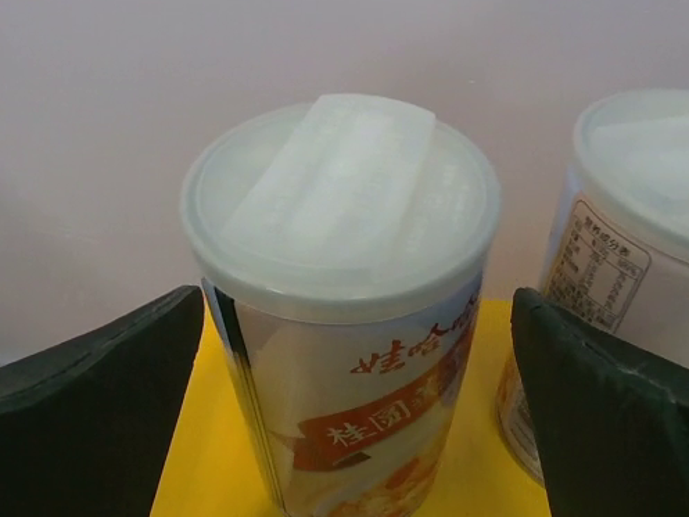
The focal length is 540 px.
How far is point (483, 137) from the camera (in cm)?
29.3
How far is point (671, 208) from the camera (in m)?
0.107
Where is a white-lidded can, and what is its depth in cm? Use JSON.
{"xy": [341, 216], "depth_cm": 10.2}
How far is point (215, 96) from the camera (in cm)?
31.6
